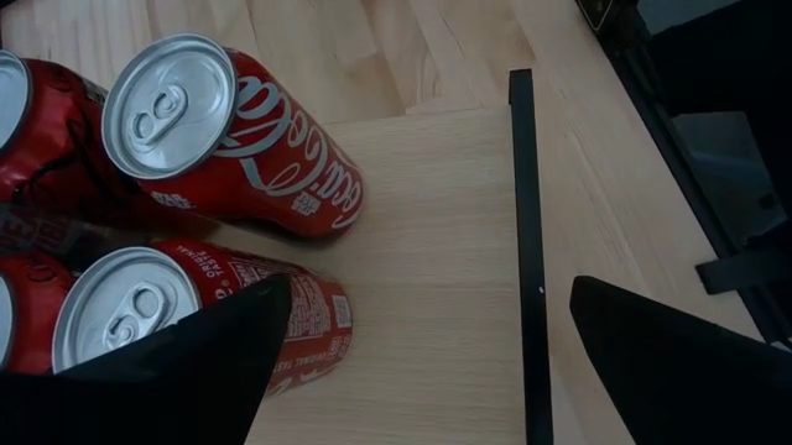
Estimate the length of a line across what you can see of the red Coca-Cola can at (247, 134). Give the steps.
Real size ≈ 5.5 cm
Endpoints: (184, 208), (286, 91)
Size in pixels = √((286 - 184)² + (208 - 91)²) = 155 px
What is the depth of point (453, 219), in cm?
22.8
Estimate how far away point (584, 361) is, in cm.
32.6
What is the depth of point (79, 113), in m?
0.166
